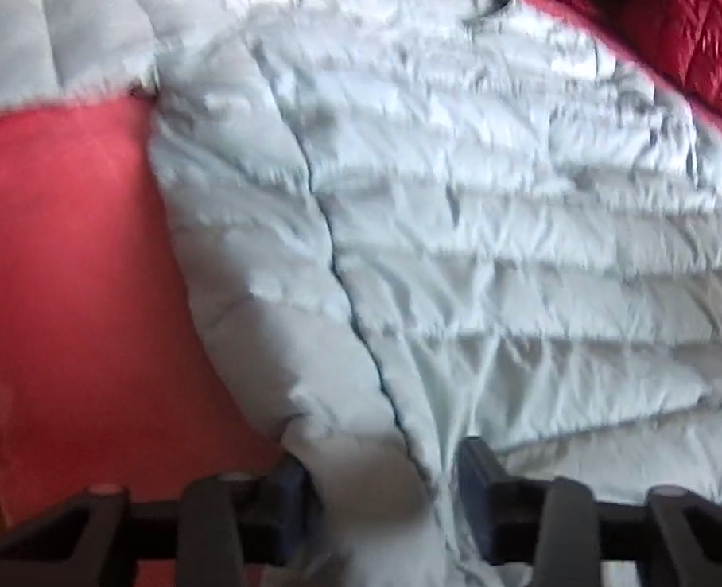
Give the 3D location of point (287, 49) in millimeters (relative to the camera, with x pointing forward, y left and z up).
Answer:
(283, 38, 122)

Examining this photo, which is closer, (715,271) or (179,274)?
(179,274)

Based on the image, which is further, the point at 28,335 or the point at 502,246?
the point at 502,246

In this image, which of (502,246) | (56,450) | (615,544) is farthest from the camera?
(502,246)

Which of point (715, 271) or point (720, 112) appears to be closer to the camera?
point (715, 271)

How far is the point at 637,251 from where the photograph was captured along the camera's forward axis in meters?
0.279

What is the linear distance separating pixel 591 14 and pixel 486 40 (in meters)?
0.351

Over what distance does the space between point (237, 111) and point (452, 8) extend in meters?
0.262

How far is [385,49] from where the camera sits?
1.039 feet

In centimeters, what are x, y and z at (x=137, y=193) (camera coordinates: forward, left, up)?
(24.2, 9.5, 4.3)

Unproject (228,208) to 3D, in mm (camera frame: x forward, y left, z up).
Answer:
(222, 50, 32)

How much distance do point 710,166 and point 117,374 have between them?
434mm

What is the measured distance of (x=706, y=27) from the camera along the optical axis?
558 millimetres

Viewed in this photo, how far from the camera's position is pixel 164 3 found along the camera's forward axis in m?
0.284

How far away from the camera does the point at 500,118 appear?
30.7 centimetres

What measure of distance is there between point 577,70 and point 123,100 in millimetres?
352

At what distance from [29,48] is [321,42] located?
15.4cm

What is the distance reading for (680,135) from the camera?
1.270 feet

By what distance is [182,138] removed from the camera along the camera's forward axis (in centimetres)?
24.5

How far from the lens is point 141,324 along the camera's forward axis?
0.677ft

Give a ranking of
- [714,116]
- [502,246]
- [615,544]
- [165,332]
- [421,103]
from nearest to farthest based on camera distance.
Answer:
1. [615,544]
2. [165,332]
3. [502,246]
4. [421,103]
5. [714,116]

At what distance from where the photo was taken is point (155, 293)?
0.709ft

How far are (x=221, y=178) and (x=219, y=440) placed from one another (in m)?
0.105
